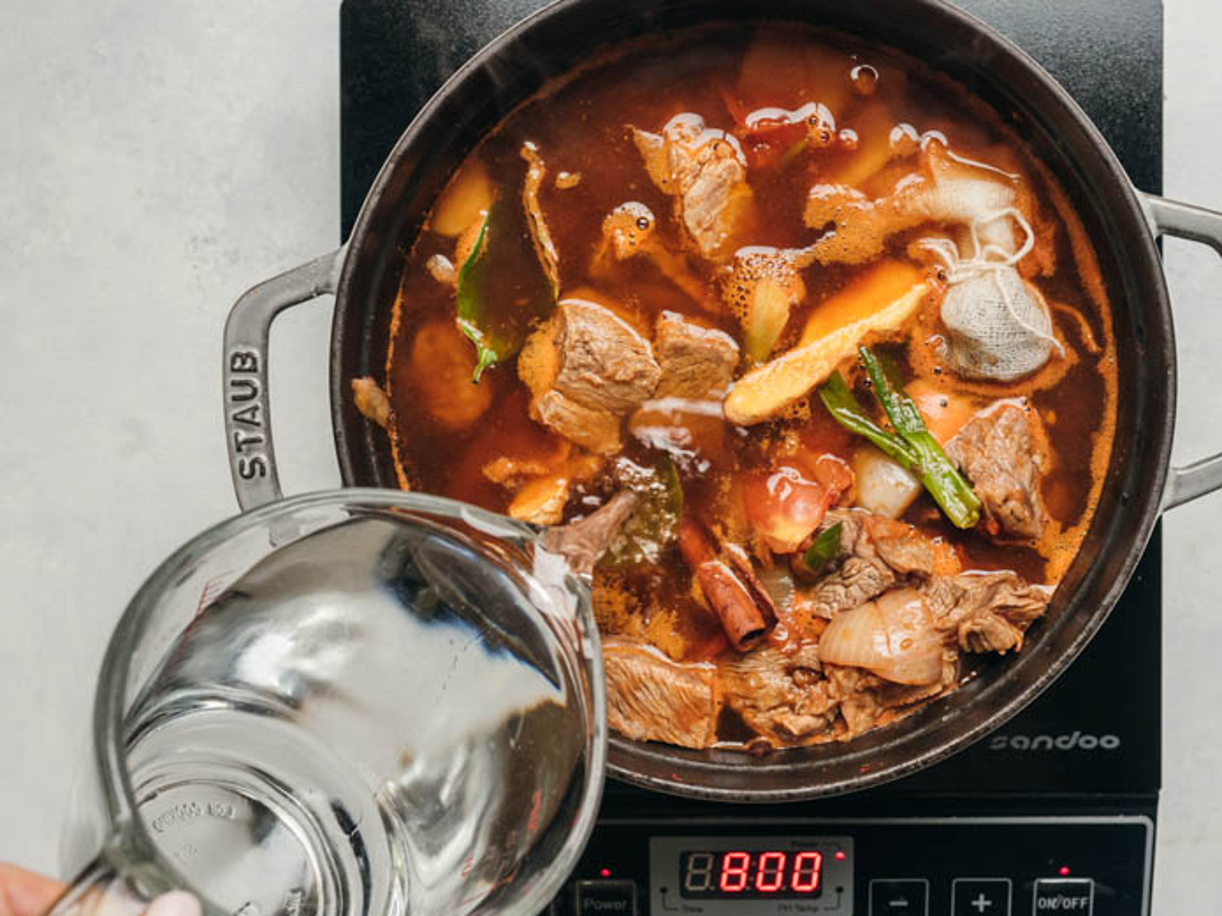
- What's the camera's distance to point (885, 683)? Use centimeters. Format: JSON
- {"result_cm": 61}
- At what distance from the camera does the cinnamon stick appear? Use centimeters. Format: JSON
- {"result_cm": 61}
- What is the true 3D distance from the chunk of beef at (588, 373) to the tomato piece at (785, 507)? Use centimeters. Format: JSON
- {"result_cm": 8}
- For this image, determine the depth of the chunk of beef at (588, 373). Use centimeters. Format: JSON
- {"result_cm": 60}
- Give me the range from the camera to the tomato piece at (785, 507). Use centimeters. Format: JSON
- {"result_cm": 61}
